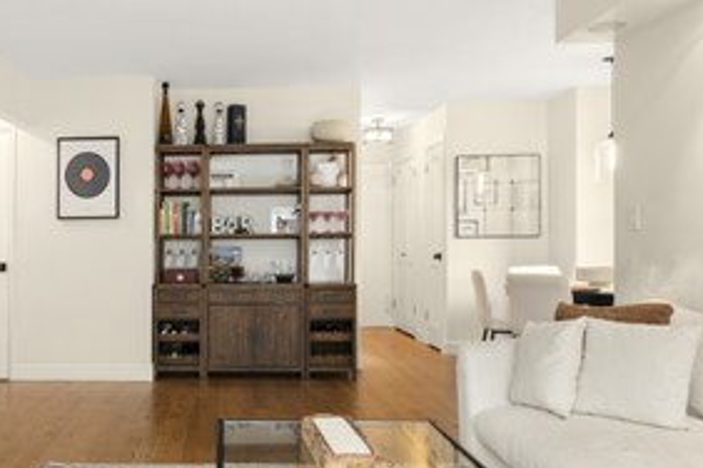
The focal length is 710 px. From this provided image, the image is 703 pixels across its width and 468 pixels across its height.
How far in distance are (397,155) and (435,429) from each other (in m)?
6.64

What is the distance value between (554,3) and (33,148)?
3.79 metres

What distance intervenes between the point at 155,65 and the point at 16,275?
2004mm

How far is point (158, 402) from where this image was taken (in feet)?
15.5

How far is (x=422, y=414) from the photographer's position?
4707 millimetres

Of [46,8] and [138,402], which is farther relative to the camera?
[138,402]

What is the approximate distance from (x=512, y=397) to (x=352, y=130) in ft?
11.1

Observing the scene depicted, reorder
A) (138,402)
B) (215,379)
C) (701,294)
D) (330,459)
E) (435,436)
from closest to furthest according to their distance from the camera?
(330,459), (435,436), (701,294), (138,402), (215,379)

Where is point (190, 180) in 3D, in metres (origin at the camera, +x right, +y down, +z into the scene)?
(-1.37, -0.45, 5.83)

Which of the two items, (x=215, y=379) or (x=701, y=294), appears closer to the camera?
(x=701, y=294)

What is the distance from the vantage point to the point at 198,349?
565 centimetres

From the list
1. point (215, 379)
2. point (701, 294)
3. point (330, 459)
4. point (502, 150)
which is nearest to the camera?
point (330, 459)

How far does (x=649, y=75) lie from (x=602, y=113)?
2.88 meters

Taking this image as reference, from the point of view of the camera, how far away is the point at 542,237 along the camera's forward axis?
7.34 m

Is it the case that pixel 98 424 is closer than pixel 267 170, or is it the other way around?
pixel 98 424

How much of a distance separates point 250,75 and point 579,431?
12.9ft

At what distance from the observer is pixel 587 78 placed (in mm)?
6525

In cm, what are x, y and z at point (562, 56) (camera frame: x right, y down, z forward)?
(144, -129, 569)

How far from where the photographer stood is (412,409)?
15.9 feet

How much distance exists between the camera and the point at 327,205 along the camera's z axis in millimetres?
6248

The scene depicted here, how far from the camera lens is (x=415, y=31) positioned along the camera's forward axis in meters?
4.82

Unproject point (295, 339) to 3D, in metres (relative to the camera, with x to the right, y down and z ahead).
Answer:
(-0.49, 0.86, 5.74)

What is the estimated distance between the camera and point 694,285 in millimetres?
3675
